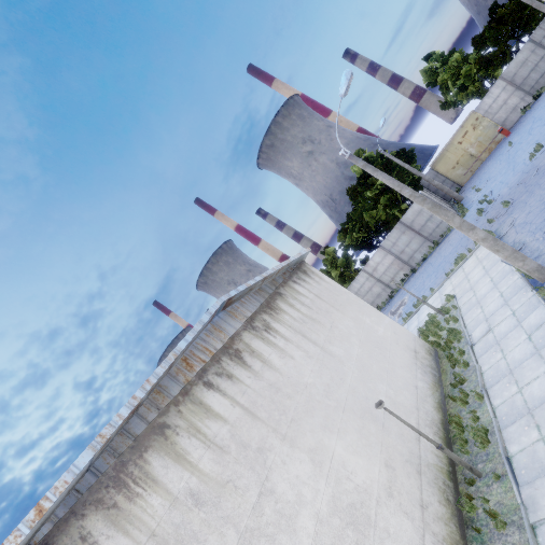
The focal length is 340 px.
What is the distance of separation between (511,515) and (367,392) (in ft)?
15.0

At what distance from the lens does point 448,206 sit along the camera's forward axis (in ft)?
108

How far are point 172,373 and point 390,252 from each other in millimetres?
28398

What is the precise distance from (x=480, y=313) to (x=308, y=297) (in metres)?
7.80

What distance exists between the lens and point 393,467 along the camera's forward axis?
933 centimetres

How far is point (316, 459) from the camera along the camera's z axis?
826 cm

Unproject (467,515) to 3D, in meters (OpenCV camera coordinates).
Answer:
(5.20, 6.51, 9.03)

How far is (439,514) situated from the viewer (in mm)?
8797

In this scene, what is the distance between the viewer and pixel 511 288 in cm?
1509

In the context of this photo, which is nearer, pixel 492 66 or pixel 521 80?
pixel 521 80

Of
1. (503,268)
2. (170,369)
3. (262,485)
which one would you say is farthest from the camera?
(503,268)

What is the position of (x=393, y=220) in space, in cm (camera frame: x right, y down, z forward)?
(1147, -482, 3425)

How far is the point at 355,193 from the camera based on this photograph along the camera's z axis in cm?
3881

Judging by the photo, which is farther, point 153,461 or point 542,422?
point 542,422

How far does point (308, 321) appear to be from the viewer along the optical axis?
13.4 m

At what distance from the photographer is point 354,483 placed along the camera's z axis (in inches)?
325

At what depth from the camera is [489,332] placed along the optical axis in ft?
46.7

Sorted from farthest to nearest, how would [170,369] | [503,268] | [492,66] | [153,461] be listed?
1. [492,66]
2. [503,268]
3. [170,369]
4. [153,461]

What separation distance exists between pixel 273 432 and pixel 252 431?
0.58 meters

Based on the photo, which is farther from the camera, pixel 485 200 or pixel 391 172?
pixel 391 172

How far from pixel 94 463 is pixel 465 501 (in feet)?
30.6

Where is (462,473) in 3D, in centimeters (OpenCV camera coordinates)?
(568, 605, 1024)

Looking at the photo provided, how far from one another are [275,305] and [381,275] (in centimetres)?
2312
